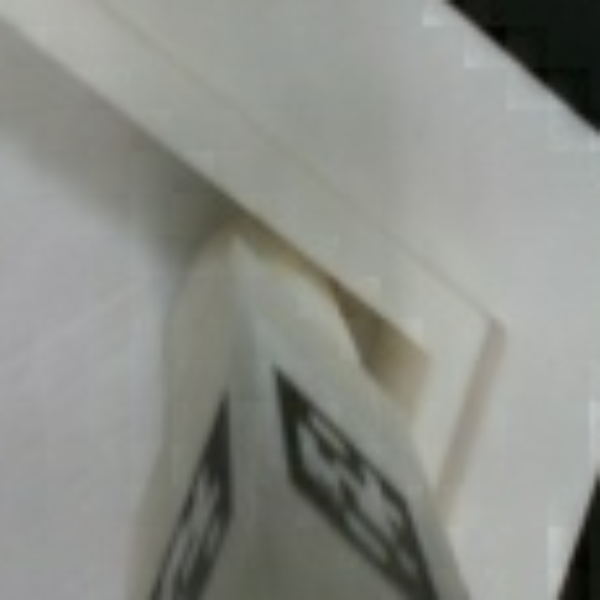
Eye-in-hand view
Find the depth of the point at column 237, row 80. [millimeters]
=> about 116 mm
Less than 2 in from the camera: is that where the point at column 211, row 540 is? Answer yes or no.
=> no
